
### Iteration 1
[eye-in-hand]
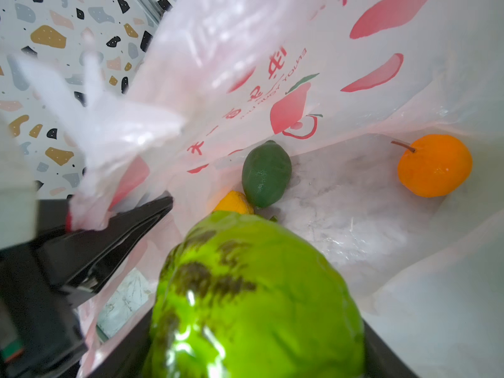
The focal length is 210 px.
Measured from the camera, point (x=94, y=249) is 113 millimeters away.
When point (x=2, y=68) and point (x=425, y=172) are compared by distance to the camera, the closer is point (x=425, y=172).
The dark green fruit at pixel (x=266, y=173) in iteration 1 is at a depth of 270 millimeters.

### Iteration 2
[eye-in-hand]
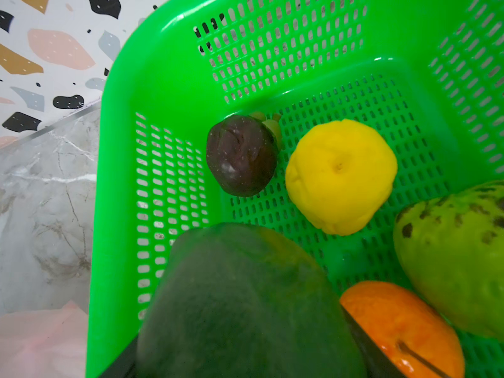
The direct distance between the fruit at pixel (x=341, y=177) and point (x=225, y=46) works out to 135 millimeters.
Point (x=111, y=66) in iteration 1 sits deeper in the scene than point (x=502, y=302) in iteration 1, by 398 millimeters.

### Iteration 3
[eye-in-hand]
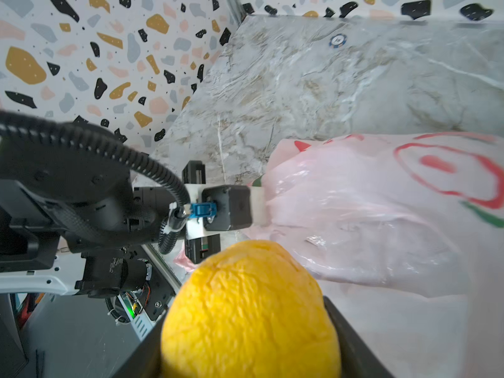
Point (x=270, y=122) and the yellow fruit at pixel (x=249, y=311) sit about 490 millimeters from each other.
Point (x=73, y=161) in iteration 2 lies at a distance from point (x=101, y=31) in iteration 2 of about 160 millimeters.
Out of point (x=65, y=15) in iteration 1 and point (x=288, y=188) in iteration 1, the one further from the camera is point (x=65, y=15) in iteration 1.
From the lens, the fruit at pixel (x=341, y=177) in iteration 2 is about 117 millimeters away.
